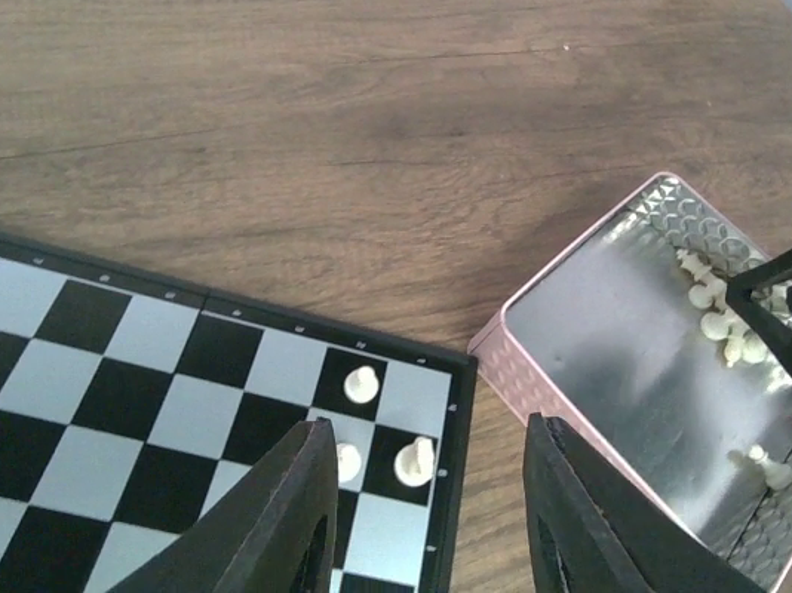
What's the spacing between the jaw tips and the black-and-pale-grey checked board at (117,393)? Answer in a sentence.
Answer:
The Euclidean distance from the gripper fingertips to the black-and-pale-grey checked board at (117,393) is 21.4cm.
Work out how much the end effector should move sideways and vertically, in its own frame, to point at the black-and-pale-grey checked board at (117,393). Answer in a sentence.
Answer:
The in-plane displacement from the gripper axis to the black-and-pale-grey checked board at (117,393) amounts to 13.8cm to the left and 9.6cm down.
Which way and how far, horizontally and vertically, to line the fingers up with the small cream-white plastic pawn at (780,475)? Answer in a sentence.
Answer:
Relative to where the gripper currently aims, the small cream-white plastic pawn at (780,475) lies 18.8cm to the right and 17.1cm down.
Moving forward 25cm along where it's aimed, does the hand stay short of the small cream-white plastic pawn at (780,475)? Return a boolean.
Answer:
False
